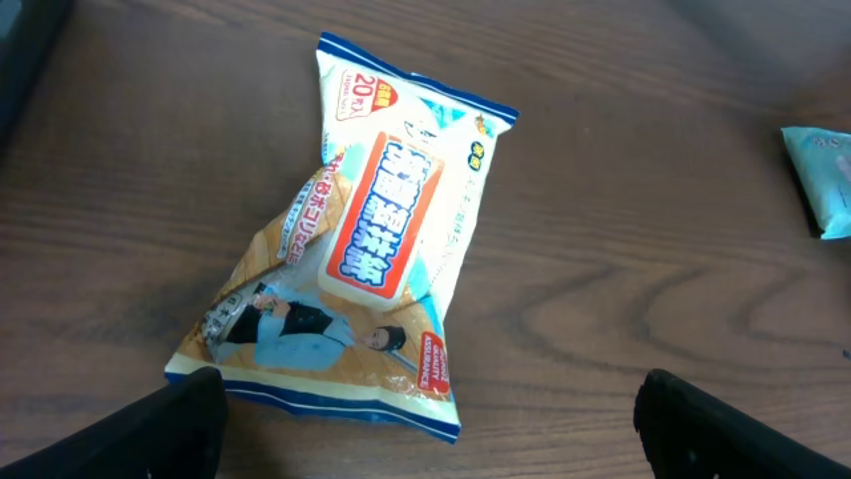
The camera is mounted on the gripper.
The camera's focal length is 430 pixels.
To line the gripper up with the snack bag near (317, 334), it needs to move 52 mm left.
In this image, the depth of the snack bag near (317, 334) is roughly 203 mm.
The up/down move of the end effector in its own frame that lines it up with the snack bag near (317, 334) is 57 mm down.
